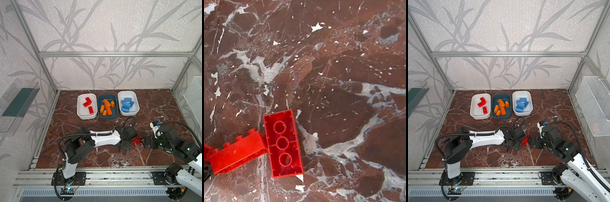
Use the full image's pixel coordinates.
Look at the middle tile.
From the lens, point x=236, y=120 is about 0.258 m away.
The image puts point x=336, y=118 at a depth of 0.252 m.
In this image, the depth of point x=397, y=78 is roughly 0.260 m.
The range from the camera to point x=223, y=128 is 0.257 m.
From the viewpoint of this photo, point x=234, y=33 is 0.289 m away.
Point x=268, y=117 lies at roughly 0.235 m from the camera.
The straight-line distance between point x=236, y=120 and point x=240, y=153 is 0.054 m.
